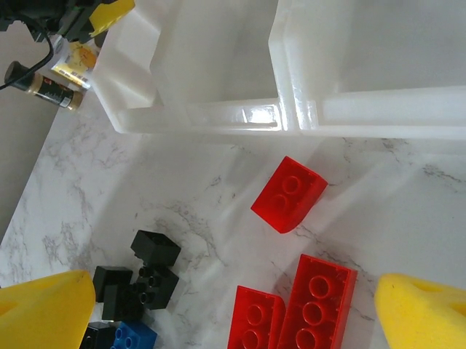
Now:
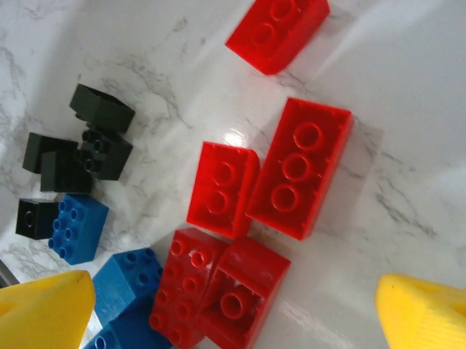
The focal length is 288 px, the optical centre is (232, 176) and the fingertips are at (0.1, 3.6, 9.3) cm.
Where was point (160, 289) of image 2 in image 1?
out of view
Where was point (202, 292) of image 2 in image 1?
out of view
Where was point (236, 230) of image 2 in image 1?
out of view
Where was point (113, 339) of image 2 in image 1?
out of view
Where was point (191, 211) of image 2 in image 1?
[229, 346]
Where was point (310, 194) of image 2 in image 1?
[327, 338]
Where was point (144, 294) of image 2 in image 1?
out of view
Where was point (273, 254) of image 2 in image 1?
out of view
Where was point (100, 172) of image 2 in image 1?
[152, 303]
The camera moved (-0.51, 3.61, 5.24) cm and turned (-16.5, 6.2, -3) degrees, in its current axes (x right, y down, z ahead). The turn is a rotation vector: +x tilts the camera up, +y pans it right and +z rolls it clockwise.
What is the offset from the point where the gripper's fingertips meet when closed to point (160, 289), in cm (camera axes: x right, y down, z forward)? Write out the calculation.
Same point in image 1: out of view, so can't triangulate
Depth ≈ 17.1 cm
Right of the camera = (x − centre x) × depth ÷ focal length = (160 − 232) × 17.1 ÷ 288 = -4.3 cm
Down from the camera = (y − centre y) × depth ÷ focal length = (289 − 176) × 17.1 ÷ 288 = 6.7 cm
From the fingertips = (right, down, depth) − fingertips = (-4.3, 6.7, 17.1) − (0.1, 3.6, 9.3) = (-4.4, 3.1, 7.8) cm
Between the fingers? no
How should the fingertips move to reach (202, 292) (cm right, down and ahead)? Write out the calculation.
Same point in image 1: out of view, so can't triangulate
Depth ≈ 15.9 cm
Right of the camera = (x − centre x) × depth ÷ focal length = (202 − 232) × 15.9 ÷ 288 = -1.7 cm
Down from the camera = (y − centre y) × depth ÷ focal length = (292 − 176) × 15.9 ÷ 288 = 6.4 cm
From the fingertips = (right, down, depth) − fingertips = (-1.7, 6.4, 15.9) − (0.1, 3.6, 9.3) = (-1.8, 2.8, 6.6) cm
Between the fingers? no
